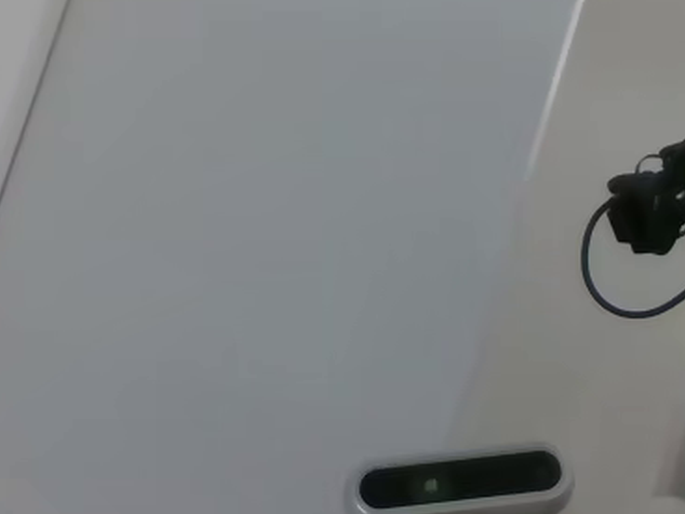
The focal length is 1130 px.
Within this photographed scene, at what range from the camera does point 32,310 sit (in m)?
0.872

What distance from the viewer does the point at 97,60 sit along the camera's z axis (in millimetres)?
916

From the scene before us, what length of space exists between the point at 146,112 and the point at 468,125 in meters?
0.252

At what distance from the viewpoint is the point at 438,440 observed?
2.640ft

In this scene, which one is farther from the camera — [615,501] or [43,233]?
[615,501]

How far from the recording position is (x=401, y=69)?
876mm

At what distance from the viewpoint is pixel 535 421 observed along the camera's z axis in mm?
1718

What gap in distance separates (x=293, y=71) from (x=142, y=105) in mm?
122

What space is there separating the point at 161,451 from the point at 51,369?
109mm

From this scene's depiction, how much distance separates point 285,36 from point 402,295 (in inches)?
8.93

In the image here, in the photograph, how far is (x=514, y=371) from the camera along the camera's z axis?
1737mm

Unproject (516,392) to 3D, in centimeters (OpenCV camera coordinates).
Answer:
(26.6, 20.7, 173.0)

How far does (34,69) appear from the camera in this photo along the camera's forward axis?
0.908 metres

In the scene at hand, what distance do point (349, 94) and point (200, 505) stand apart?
33.0 cm

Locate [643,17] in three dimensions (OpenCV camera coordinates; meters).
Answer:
(0.477, -0.379, 1.863)

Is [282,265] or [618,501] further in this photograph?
[618,501]

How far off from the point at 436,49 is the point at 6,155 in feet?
1.131

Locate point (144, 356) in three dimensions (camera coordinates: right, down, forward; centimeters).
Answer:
(-15.0, 7.5, 85.1)

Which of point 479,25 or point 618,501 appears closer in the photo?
point 479,25

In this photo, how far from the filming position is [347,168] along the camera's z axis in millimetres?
865

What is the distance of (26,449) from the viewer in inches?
33.15
